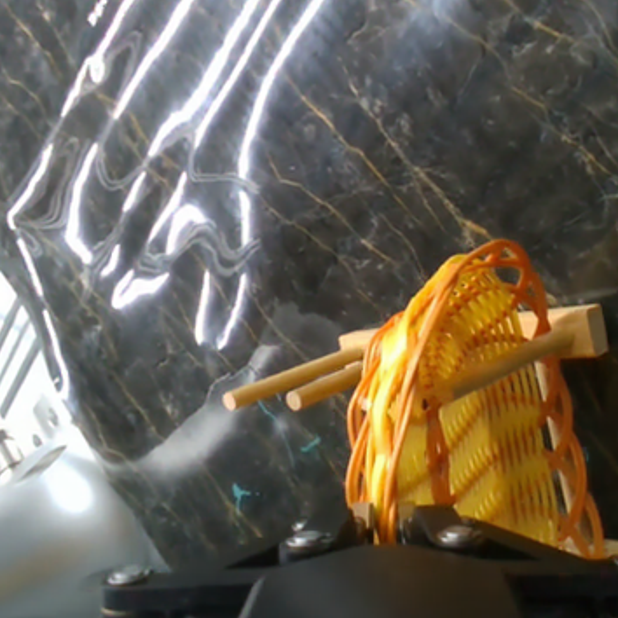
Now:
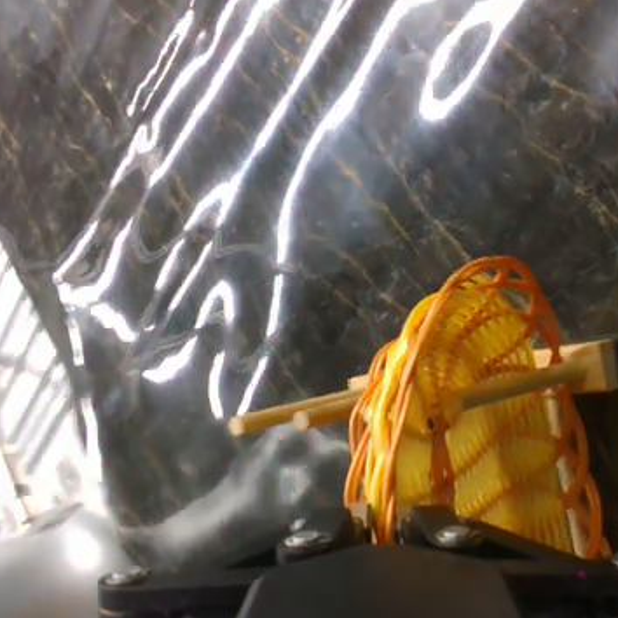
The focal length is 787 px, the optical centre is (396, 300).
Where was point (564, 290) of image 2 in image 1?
[551, 239]
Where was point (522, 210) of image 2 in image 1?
[507, 157]
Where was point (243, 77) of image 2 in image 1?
[198, 10]
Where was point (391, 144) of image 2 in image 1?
[365, 85]
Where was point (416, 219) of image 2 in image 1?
[394, 165]
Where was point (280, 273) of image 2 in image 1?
[252, 217]
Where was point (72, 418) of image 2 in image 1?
[43, 360]
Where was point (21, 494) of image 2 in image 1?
[0, 439]
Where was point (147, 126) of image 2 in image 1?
[93, 61]
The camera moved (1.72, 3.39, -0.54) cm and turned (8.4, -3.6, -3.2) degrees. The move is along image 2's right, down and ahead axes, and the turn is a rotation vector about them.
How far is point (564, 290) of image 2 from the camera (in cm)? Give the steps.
Same point in image 1: (551, 239)
Lens distortion: small
Corrected for the turn = (551, 239) rotated by (-8.4, 3.6, 3.2) degrees = (603, 365)
Parallax in y = 365 - 290 = 75 px
Pixels from centre = 365 - 300 = 65 px
Depth = (focal length * move down - pixels from centre * move ahead) / parallax = (787 * 3.39 - 65 * (-0.54)) / 75 = (2667.93 - (-35.1)) / 75 = 2703.03 / 75 = 36.0 cm
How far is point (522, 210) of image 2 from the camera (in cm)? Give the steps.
Same point in image 1: (507, 157)
Lens distortion: small
Corrected for the turn = (507, 157) rotated by (-8.4, 3.6, 3.2) degrees = (561, 281)
Parallax in y = 281 - 210 = 71 px
Pixels from centre = 281 - 300 = -19 px
Depth = (focal length * move down - pixels from centre * move ahead) / parallax = (787 * 3.39 - (-19) * (-0.54)) / 71 = (2667.93 - 10.26) / 71 = 2657.67 / 71 = 37.4 cm
